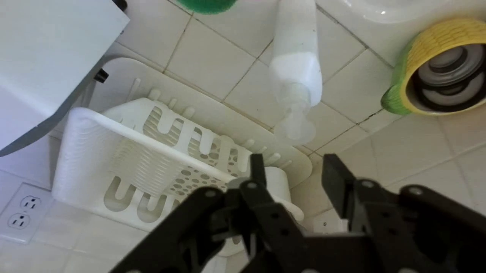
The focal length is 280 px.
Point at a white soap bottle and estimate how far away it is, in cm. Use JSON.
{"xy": [296, 77], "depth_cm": 26.9}
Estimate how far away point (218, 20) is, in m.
0.382
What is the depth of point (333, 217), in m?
0.498
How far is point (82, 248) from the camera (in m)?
0.588
